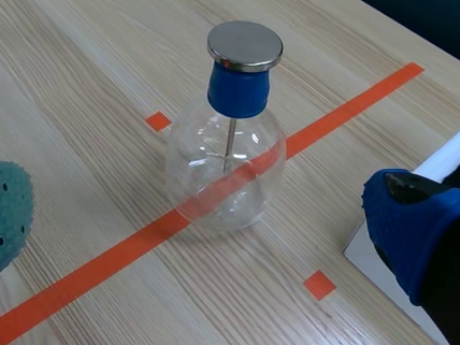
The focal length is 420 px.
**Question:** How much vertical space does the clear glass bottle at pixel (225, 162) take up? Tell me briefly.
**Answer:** It stands 16 cm high.

